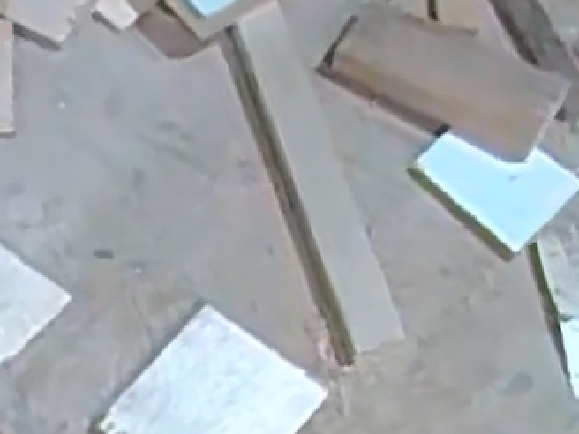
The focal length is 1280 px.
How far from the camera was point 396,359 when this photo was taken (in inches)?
24.37

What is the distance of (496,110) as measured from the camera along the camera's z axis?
704 millimetres

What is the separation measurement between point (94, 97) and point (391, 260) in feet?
0.581

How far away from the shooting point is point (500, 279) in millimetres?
653

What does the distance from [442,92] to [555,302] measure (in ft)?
0.449

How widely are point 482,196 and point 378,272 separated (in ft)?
0.242

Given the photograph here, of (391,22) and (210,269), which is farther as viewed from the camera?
(391,22)

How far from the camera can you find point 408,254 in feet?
2.147

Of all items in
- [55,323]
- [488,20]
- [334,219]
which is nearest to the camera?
[55,323]

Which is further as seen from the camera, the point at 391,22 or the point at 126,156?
the point at 391,22

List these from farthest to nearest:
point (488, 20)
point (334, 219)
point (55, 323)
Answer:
1. point (488, 20)
2. point (334, 219)
3. point (55, 323)

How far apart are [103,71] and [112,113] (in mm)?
29

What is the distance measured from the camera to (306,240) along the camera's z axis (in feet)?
2.139

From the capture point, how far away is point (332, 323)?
2.047 feet

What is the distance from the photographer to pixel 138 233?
0.635 metres

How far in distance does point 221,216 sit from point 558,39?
0.783 feet

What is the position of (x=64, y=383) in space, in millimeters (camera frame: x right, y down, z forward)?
(-104, 77, 587)

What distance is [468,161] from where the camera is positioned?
68.8 centimetres

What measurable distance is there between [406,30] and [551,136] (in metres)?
0.102

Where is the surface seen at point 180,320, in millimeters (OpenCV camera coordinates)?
(-52, 50, 610)

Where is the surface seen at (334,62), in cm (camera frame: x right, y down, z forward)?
(2.5, -8.5, 71.0)

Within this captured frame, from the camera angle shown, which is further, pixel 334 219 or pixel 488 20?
pixel 488 20

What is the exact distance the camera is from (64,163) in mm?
653
